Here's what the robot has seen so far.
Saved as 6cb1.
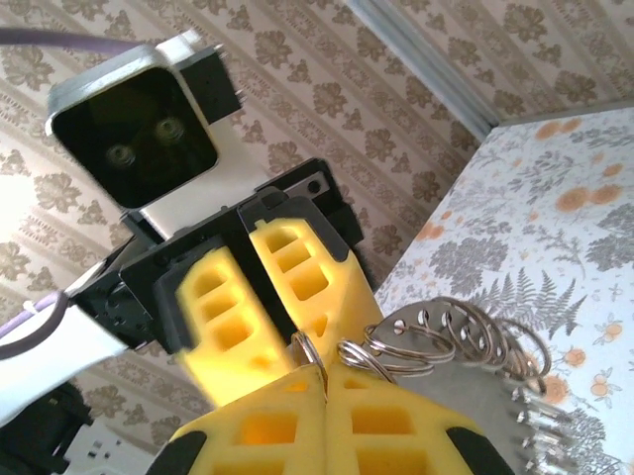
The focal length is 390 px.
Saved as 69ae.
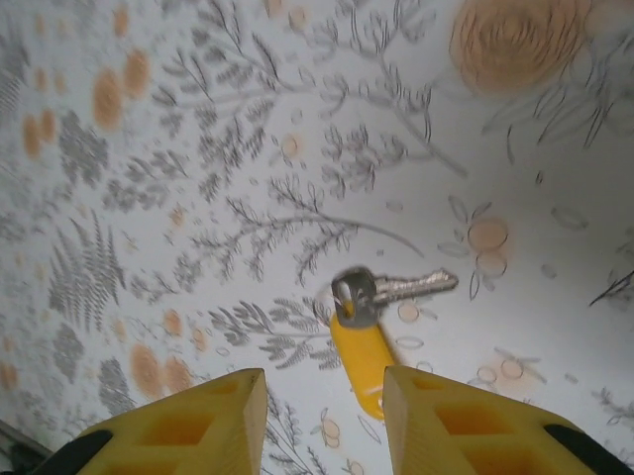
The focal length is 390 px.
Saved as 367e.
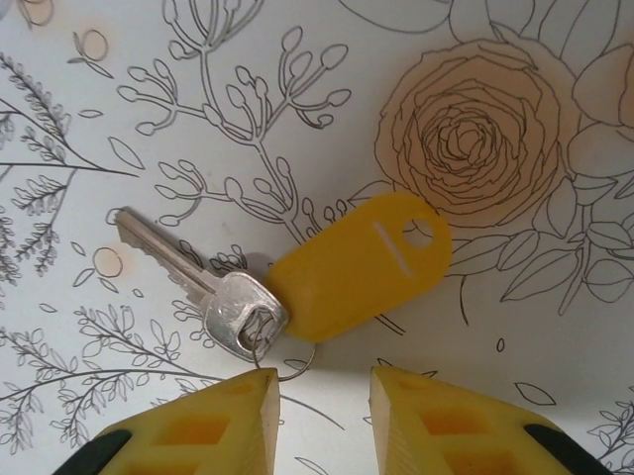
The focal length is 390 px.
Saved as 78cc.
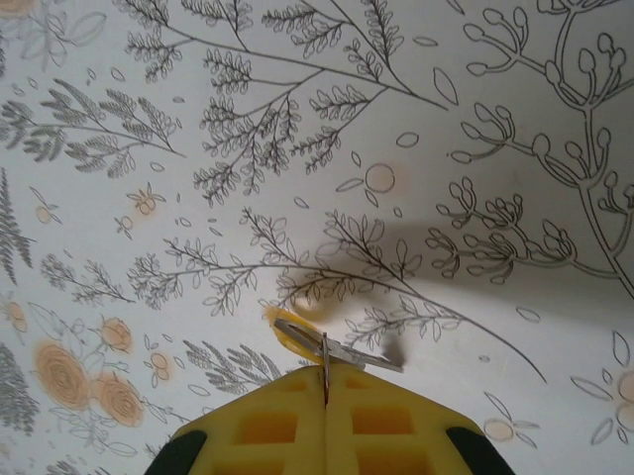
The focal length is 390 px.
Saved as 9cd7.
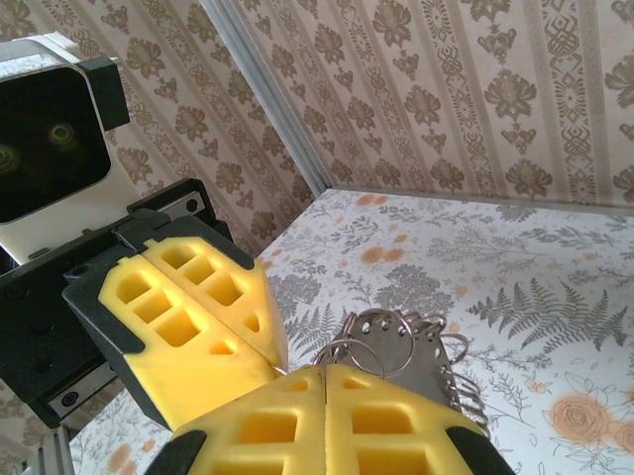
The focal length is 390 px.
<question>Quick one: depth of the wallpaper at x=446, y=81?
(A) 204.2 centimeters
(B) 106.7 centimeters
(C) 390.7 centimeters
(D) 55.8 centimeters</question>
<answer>D</answer>
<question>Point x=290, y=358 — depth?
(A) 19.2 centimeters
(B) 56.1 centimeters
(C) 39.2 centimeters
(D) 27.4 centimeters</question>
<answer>B</answer>
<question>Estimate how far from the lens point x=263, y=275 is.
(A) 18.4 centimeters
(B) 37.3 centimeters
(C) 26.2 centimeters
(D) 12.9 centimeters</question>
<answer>D</answer>
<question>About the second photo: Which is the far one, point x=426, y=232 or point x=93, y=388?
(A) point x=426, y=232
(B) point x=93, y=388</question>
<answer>B</answer>
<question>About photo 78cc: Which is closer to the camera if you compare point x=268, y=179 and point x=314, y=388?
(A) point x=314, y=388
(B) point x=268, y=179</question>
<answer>A</answer>
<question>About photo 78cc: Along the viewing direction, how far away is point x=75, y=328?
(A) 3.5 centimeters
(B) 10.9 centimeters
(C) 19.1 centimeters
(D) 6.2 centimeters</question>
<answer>C</answer>
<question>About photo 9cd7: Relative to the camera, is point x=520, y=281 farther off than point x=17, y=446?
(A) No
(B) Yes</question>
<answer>A</answer>
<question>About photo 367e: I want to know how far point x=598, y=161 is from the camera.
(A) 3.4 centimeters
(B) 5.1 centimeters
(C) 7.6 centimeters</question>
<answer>C</answer>
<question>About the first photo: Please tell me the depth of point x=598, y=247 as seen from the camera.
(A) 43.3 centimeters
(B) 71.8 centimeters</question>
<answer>A</answer>
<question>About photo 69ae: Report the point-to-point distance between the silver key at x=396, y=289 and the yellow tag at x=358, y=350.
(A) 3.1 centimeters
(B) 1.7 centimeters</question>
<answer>A</answer>
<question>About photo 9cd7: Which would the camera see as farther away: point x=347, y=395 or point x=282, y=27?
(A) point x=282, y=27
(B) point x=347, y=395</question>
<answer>A</answer>
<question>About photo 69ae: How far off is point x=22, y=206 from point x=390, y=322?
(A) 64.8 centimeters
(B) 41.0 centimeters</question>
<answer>B</answer>
